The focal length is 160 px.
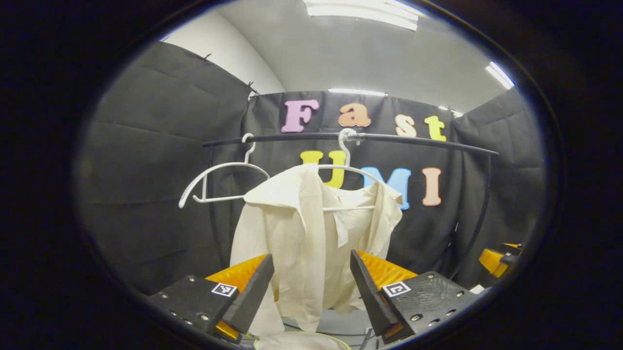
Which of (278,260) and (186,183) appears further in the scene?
(186,183)

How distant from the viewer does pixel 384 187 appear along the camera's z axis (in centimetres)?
37.0

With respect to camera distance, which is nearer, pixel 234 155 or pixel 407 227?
pixel 407 227

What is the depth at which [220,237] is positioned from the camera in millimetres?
898

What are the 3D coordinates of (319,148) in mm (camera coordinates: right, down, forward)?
(58, -236, 1108)

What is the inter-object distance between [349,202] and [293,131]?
0.963 m

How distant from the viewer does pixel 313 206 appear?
0.270 m

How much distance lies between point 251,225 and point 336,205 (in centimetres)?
19.3

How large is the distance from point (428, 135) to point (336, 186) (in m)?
0.862

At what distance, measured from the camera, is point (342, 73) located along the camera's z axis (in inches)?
85.60

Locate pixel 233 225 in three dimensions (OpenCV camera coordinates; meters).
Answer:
(-0.601, 0.426, 1.034)

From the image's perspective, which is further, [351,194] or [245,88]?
[245,88]

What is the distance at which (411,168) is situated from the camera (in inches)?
37.01

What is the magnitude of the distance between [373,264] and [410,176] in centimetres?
105.4

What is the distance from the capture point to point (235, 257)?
21.3 centimetres

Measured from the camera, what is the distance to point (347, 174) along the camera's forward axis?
103.8 centimetres

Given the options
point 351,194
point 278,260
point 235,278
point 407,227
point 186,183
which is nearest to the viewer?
point 235,278

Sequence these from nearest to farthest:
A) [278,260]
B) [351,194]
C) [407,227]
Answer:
[278,260] < [351,194] < [407,227]

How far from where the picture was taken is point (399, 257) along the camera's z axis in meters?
0.909

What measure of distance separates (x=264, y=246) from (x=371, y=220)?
11.68 inches

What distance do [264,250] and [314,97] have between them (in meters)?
1.348

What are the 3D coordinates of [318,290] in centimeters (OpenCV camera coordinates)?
(1.5, 27.2, 24.3)

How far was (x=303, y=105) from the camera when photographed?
119.2 centimetres
